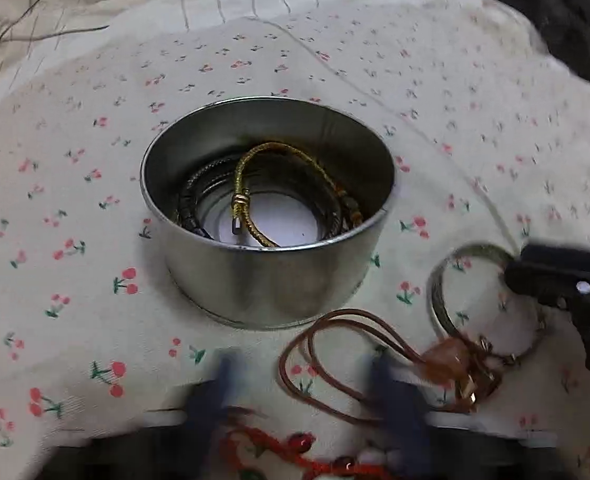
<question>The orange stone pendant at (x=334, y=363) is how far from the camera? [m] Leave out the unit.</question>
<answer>0.112</answer>
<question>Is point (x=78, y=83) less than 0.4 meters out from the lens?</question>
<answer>Yes.</answer>
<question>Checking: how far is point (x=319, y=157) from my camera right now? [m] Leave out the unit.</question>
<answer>0.164</answer>
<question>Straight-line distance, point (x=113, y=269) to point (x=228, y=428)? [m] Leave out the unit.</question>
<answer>0.086</answer>
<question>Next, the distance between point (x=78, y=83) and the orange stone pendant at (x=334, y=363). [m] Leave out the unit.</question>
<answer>0.349</answer>
